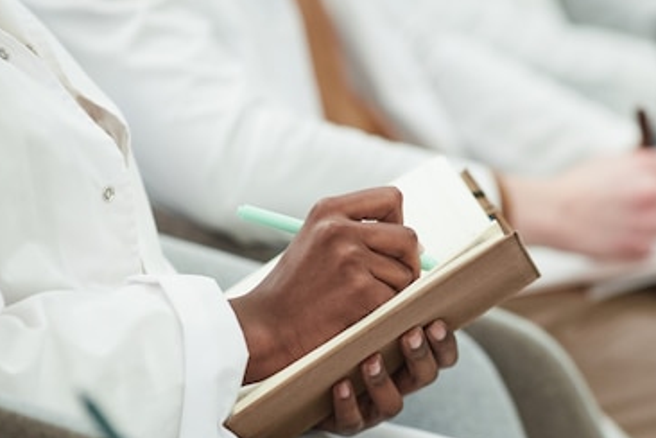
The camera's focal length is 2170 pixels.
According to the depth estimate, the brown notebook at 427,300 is 124 cm from the camera.
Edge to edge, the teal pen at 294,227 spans 1 cm.
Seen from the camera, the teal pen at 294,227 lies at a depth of 135 cm.
